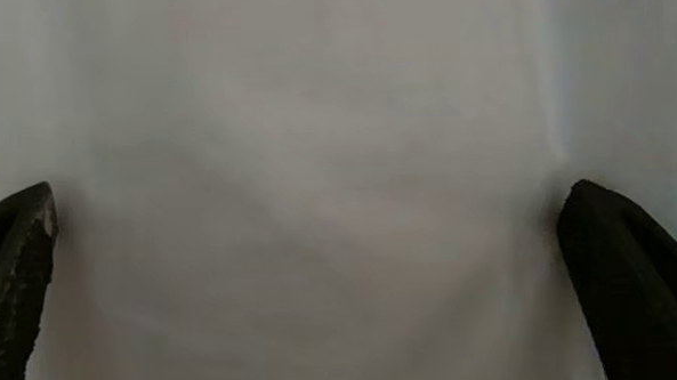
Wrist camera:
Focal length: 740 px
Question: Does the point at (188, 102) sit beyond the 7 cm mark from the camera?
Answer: yes

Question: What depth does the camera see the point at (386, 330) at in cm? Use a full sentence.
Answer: The distance between the lens and the point at (386, 330) is 13.0 cm.

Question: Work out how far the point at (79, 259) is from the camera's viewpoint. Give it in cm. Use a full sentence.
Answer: By my estimate, the point at (79, 259) is 13.2 cm from the camera.

